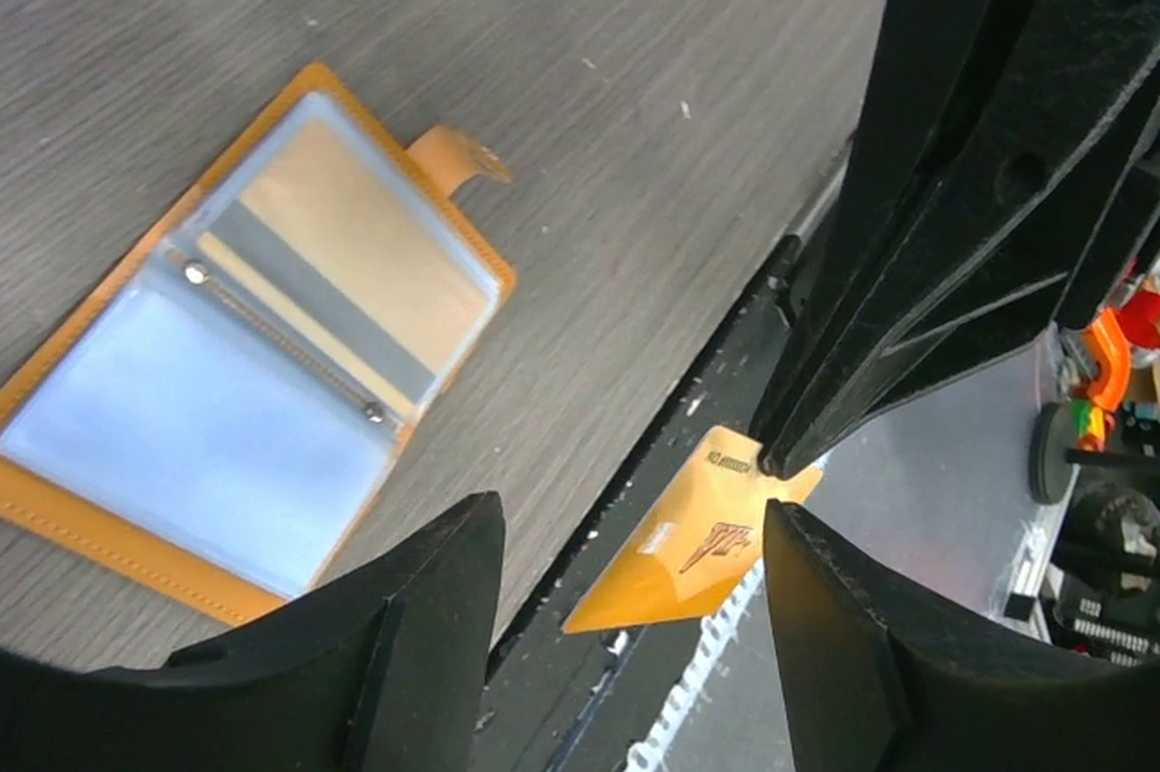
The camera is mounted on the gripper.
how wide is the light blue card at (178, 449), more than 9.7 cm? No
Which of the orange-gold credit card at (690, 541) and the card holder is the camera farther from? Measured from the camera, the farther of the orange-gold credit card at (690, 541) and the card holder is the card holder.
How far does the camera sit from the grey-striped card at (331, 271)? From the viewpoint of this photo, the grey-striped card at (331, 271) is 24.8 cm away.
From the grey-striped card at (331, 271), how far is the light blue card at (178, 449)? Straight-line distance, the grey-striped card at (331, 271) to the light blue card at (178, 449): 7.0 cm.
What's the biggest dimension of the light blue card at (178, 449)? The estimated length of the light blue card at (178, 449) is 9.2 cm.
